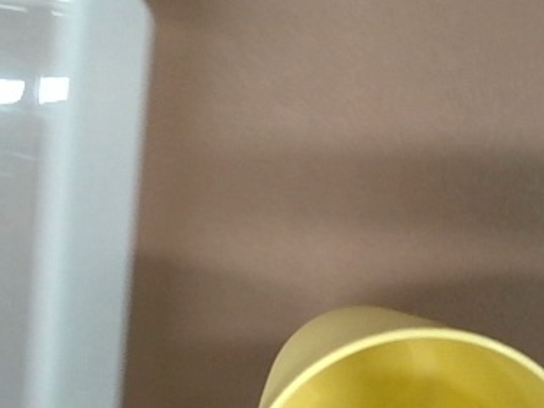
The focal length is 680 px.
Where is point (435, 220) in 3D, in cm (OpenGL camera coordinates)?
(6.3, -0.7, -26.1)

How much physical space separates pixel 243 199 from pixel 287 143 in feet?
0.090

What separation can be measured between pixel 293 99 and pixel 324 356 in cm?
14.0

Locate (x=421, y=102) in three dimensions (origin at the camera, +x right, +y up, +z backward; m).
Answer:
(0.057, 0.038, -0.258)

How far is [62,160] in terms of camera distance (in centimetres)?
16.4

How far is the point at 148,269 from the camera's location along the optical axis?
0.270 meters

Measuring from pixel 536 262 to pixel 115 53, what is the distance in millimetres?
172

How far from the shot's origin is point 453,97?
25.7 cm

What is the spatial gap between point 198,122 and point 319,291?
8.0cm

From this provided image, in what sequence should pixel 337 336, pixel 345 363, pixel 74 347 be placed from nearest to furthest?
pixel 337 336, pixel 74 347, pixel 345 363

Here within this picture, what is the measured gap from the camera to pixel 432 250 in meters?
0.262

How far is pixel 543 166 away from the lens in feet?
0.842

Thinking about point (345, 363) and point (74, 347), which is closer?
point (74, 347)

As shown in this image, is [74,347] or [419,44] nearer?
[74,347]

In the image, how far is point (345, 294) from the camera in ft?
0.872

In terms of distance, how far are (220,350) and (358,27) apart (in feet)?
0.446

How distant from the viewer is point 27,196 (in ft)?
0.885

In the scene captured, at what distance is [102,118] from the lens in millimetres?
196

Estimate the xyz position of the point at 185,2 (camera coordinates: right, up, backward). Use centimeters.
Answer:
(-3.2, 7.5, -26.0)

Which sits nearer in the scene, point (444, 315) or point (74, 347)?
point (74, 347)

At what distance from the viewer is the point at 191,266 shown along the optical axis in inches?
10.59

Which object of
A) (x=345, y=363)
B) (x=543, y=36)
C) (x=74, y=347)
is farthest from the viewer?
(x=543, y=36)

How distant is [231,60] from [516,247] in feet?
0.428
